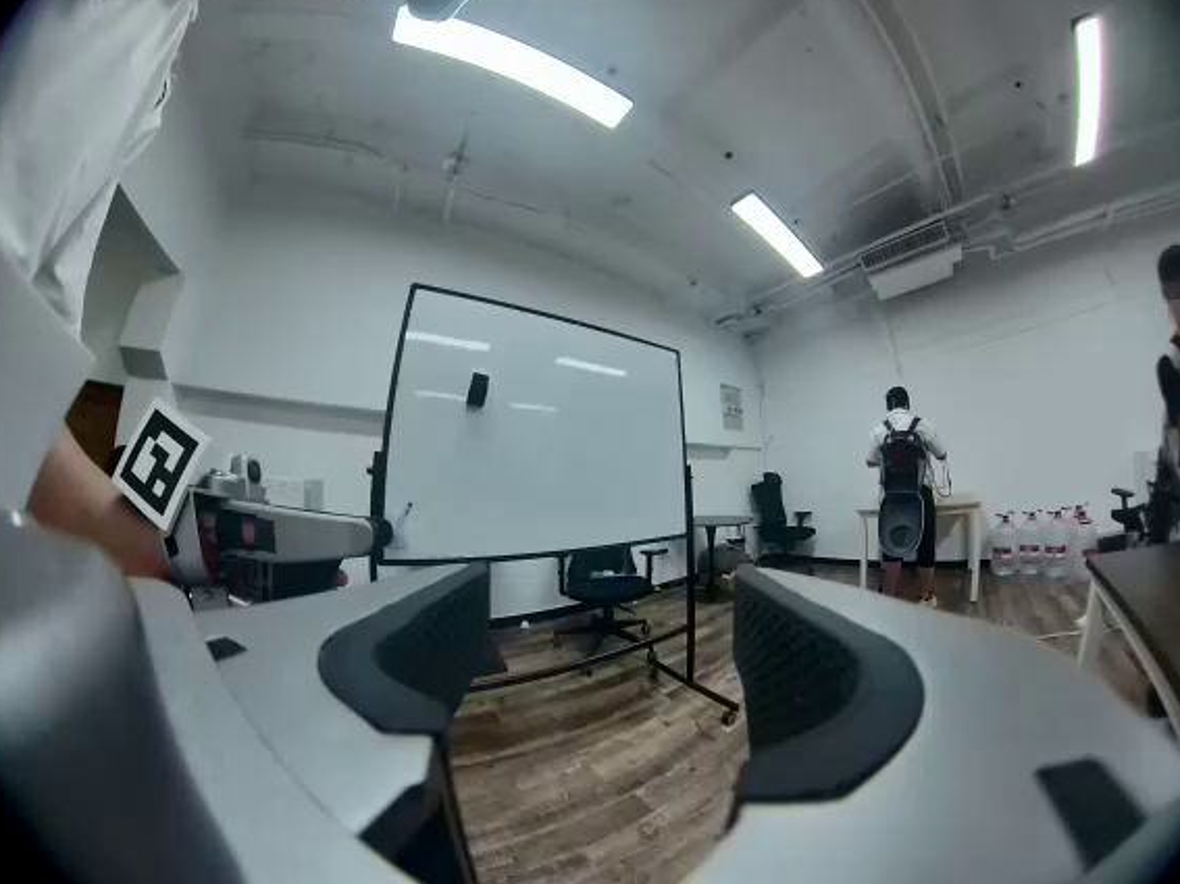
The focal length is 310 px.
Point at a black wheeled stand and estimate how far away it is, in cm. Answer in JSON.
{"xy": [689, 654], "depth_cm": 131.3}
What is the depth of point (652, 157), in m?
2.082
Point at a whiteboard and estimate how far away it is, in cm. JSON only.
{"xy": [533, 435], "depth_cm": 108.4}
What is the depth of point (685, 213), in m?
2.644
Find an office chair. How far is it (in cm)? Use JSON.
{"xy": [606, 581], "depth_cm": 196.0}
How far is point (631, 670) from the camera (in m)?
1.555
